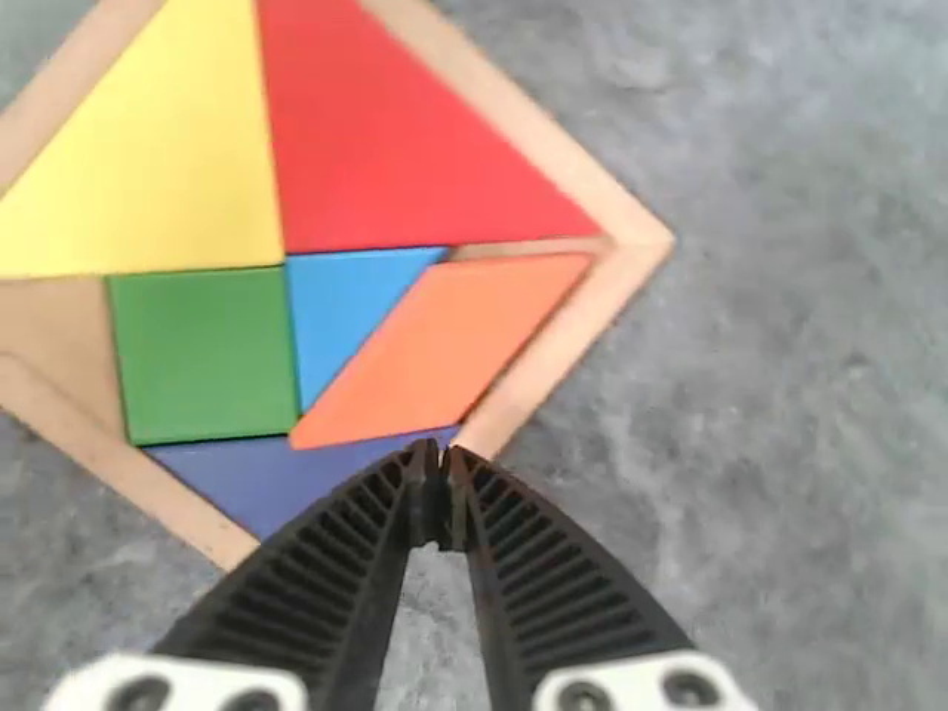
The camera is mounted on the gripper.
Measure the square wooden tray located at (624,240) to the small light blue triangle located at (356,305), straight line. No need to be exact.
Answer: about 0.06 metres
